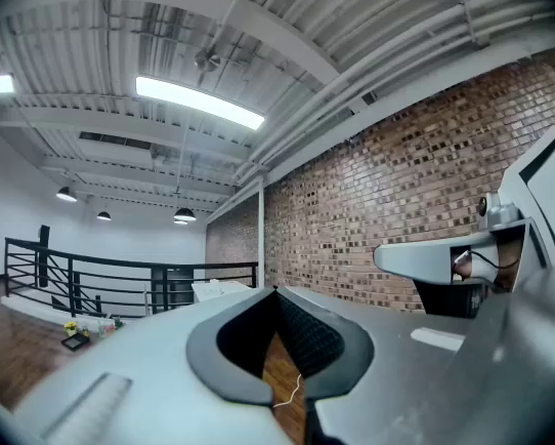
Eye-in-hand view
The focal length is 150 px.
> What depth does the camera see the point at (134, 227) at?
About 462 cm.
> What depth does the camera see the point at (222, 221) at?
About 523 cm.
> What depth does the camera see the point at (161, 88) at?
About 79 cm.
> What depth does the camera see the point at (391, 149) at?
About 117 cm.
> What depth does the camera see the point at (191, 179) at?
About 374 cm.
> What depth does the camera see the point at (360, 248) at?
About 141 cm.
